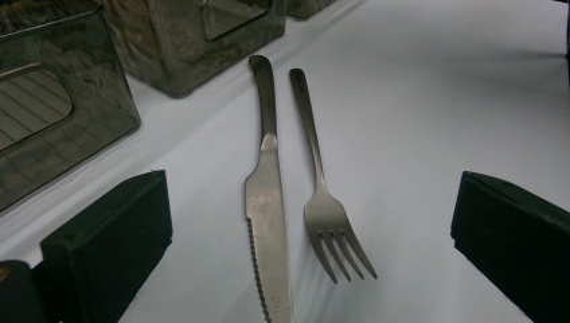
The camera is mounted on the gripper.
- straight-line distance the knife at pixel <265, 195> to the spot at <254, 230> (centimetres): 2.3
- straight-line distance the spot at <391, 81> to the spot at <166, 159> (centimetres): 19.7
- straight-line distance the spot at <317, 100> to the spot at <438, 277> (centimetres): 14.7
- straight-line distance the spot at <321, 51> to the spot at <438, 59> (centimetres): 11.8
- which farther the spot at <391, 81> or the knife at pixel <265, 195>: spot at <391, 81>
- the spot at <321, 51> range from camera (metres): 0.286
